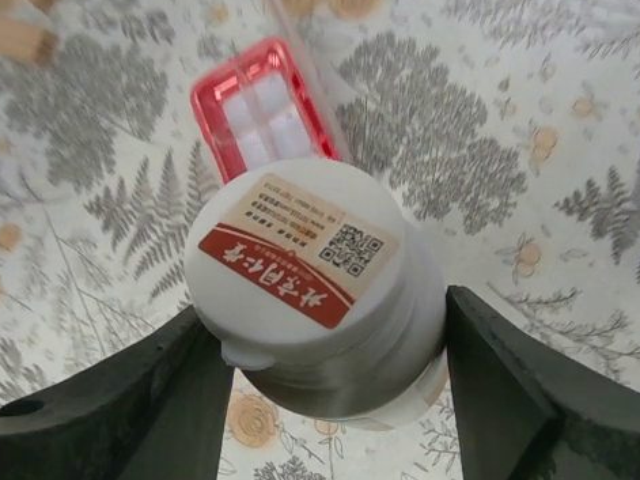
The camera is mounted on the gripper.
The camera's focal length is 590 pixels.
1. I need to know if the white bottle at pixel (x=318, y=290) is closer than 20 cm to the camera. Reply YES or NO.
YES.
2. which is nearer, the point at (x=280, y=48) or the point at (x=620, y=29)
The point at (x=620, y=29).
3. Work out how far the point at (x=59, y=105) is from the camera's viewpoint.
40.7 cm.
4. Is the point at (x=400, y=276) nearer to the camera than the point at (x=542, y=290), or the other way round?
The point at (x=400, y=276).
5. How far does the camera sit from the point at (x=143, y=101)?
38.4 cm.
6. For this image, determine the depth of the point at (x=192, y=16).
38.3 cm.
